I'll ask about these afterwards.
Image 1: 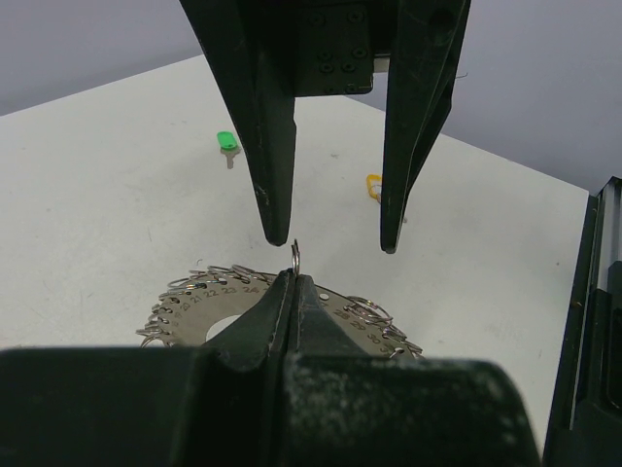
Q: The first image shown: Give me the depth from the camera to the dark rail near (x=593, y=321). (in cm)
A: 36.7 cm
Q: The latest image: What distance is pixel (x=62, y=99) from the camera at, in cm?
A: 55.0 cm
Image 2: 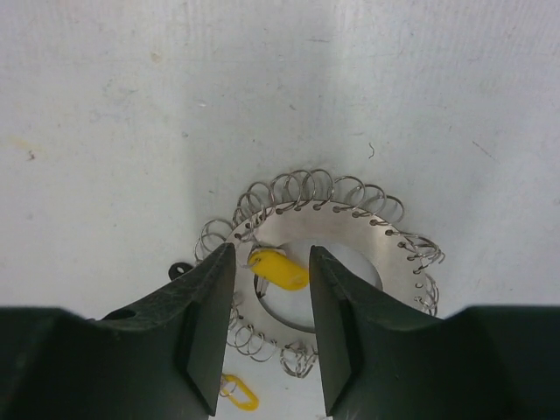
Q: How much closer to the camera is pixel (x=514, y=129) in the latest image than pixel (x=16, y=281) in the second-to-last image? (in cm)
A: 13.8 cm
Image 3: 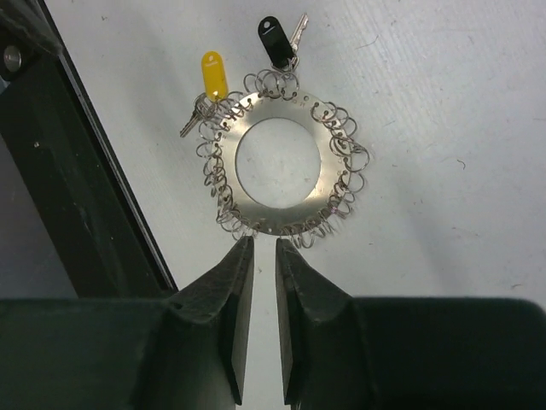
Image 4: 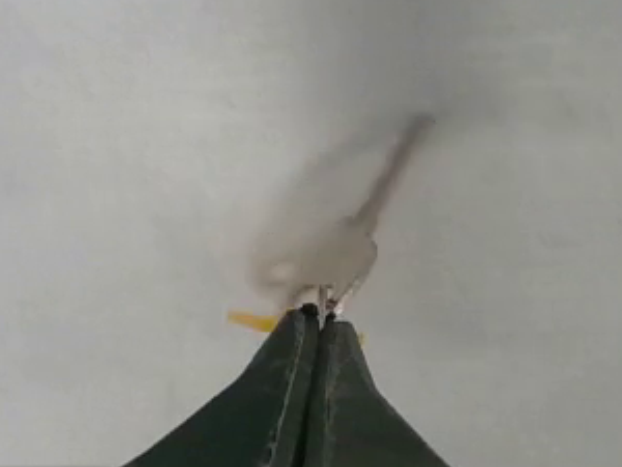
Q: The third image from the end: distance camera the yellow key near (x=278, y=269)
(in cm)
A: 22.8 cm
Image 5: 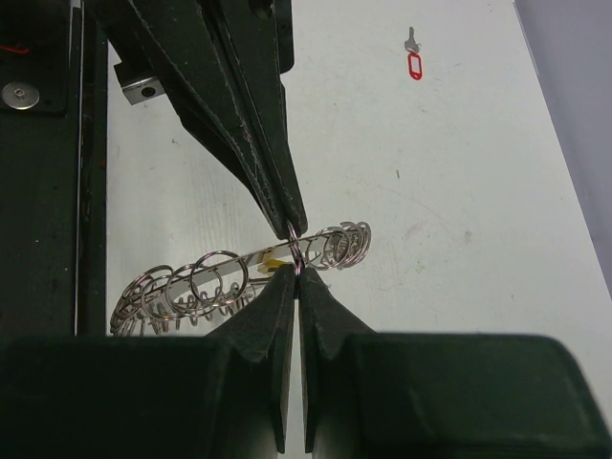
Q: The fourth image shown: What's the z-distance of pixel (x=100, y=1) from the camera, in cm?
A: 17.4 cm
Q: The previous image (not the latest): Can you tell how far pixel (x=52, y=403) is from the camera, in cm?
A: 23.7 cm
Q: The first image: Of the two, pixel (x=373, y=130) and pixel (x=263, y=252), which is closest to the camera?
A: pixel (x=263, y=252)
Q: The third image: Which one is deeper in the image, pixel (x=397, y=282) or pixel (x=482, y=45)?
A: pixel (x=397, y=282)
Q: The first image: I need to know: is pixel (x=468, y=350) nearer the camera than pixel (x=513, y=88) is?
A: yes
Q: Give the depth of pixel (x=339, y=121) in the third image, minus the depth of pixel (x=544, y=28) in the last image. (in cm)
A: -38.8 cm
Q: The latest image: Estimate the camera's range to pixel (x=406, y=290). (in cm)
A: 45.1 cm
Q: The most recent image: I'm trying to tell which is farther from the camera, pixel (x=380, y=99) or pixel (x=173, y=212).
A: pixel (x=380, y=99)
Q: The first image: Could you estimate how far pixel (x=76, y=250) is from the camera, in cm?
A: 35.5 cm
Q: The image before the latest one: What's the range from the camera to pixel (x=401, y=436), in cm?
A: 9.0 cm
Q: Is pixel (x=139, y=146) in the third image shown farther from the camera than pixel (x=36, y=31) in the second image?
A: yes
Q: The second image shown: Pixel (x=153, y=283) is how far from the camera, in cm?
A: 25.4 cm
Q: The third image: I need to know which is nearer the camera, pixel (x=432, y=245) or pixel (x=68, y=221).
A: pixel (x=432, y=245)
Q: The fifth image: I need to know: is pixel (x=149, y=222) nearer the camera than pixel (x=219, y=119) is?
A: no
